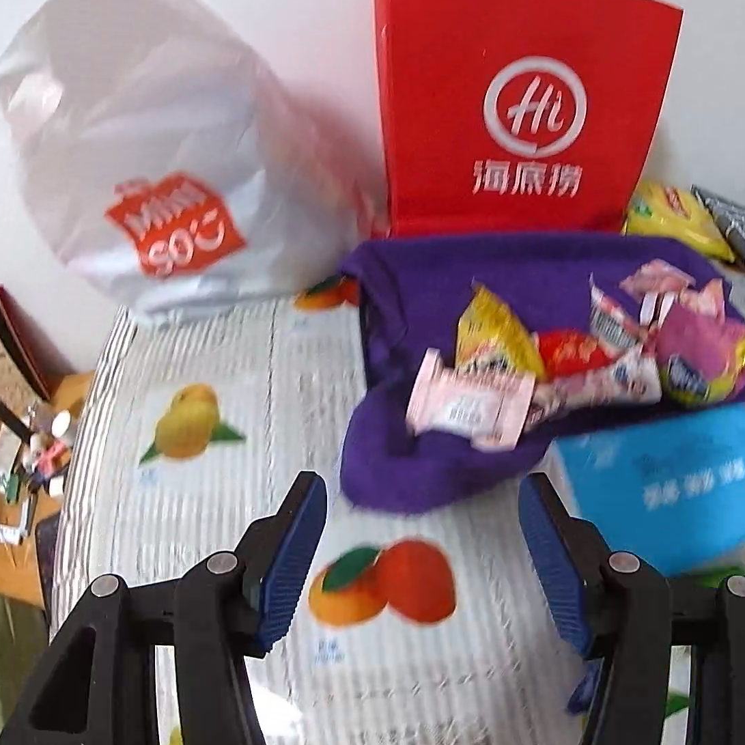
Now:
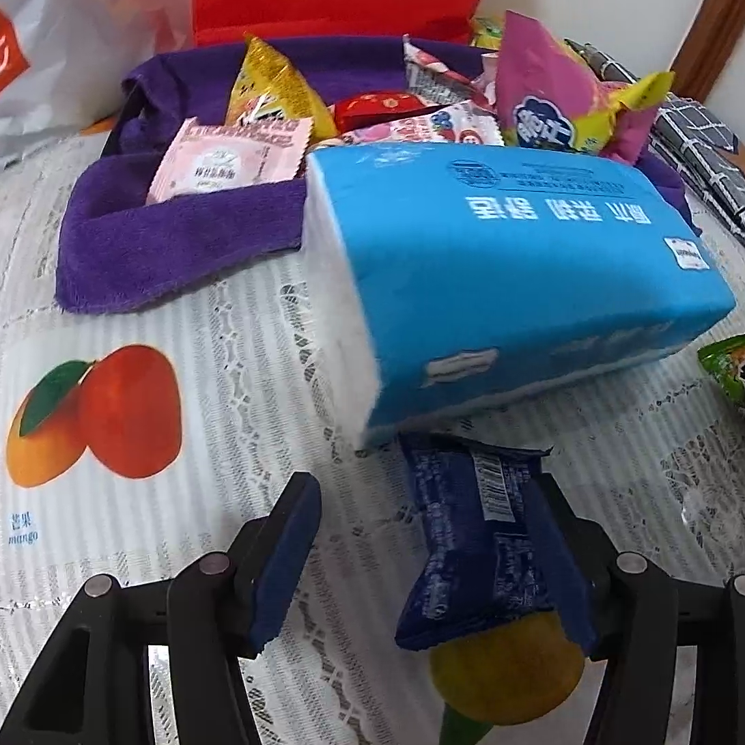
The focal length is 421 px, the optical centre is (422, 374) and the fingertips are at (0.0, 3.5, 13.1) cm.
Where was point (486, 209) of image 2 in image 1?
[652, 500]
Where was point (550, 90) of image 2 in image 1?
[695, 356]
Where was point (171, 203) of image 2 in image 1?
[439, 448]
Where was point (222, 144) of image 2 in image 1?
[470, 394]
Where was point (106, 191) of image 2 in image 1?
[386, 427]
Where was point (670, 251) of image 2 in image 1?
out of view
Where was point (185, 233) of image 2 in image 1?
[454, 475]
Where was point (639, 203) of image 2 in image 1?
[741, 455]
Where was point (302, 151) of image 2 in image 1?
[527, 404]
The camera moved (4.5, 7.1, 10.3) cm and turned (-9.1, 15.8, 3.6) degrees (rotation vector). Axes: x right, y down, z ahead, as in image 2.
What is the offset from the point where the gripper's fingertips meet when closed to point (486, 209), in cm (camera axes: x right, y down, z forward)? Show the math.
In image 1: (652, 500)
Lens distortion: too large to triangulate
Estimated depth ~ 11.1 cm
Right of the camera ~ 1.8 cm
Down from the camera ~ -4.6 cm
Offset = (right, down, depth) - fingertips = (1.8, -4.6, 11.1) - (0.0, 3.5, 13.1) = (1.8, -8.1, -2.0) cm
Between the fingers? no
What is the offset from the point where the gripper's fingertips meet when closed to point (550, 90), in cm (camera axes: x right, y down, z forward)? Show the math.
In image 1: (695, 356)
Lens distortion: too large to triangulate
Estimated depth ~ 15.1 cm
Right of the camera ~ 5.8 cm
Down from the camera ~ -12.8 cm
Offset = (right, down, depth) - fingertips = (5.8, -12.8, 15.1) - (0.0, 3.5, 13.1) = (5.8, -16.3, 2.0) cm
Between the fingers? no
